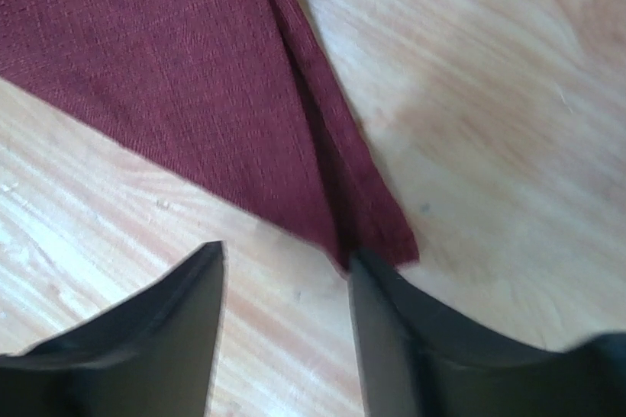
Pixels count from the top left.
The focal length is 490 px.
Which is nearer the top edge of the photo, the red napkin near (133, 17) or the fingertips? the red napkin near (133, 17)
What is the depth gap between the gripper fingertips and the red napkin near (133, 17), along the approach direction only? 0.058 meters
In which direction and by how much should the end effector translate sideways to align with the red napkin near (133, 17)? 0.048 meters left
